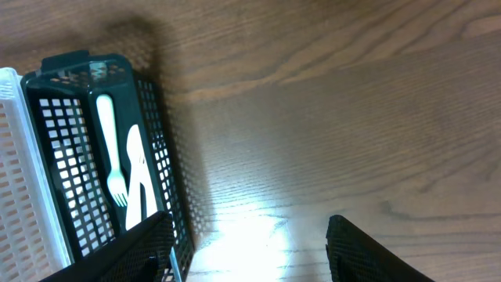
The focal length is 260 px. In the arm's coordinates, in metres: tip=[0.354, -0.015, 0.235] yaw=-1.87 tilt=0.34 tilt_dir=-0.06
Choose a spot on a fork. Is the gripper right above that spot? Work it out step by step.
Fork: at (115, 181)
Where the gripper would land: (264, 147)
Error right in the image ≈ -0.204 m
Error up in the image ≈ -0.049 m
Image right, in the arm's axes = (cos(yaw), sin(yaw)) = (cos(-1.87), sin(-1.87)) = (-0.295, -0.956)
Image up, in the arm's axes = (-sin(yaw), cos(yaw)) = (0.956, -0.295)
Move = error right · image right + error up · image up = -0.204 · (-0.295, -0.956) + (-0.049) · (0.956, -0.295) = (0.013, 0.209) m
Goal = tip + move = (0.354, -0.015) + (0.013, 0.209) = (0.367, 0.194) m
Length of the move = √(0.013² + 0.209²) = 0.209 m
Lined up (within 0.02 m)? 0.209 ≥ 0.02, so no
